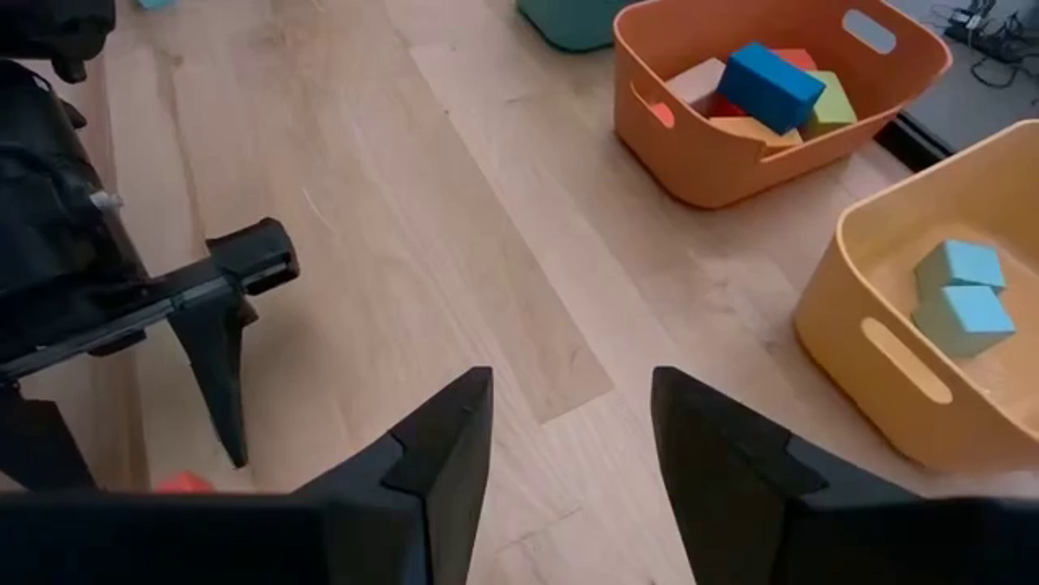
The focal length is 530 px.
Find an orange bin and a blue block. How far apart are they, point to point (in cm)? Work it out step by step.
Orange bin: at (711, 168), depth ≈ 32.3 cm
Blue block: at (767, 86), depth ≈ 35.3 cm
Offset in the image plane ≈ 7.9 cm
Depth offset = 35.3 − 32.3 = 3.0 cm
Distance = √(offset in the image plane² + depth offset²) = √(7.9² + 3.0²) = 8.5 cm
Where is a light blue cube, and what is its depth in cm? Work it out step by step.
Pixel: (961, 317)
Edges: (944, 288), (981, 351)
Apparent size = √((981 − 944)² + (351 − 288)²) = 73 px
Physical size ≈ 4.1 cm
Depth = focal length × physical size ÷ apparent size = 530 × 4.1 ÷ 73 = 29.8 cm
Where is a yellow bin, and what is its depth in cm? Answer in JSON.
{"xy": [953, 407], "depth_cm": 22.6}
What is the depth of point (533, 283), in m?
0.328
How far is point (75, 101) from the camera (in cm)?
40.3
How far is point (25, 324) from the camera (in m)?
0.204
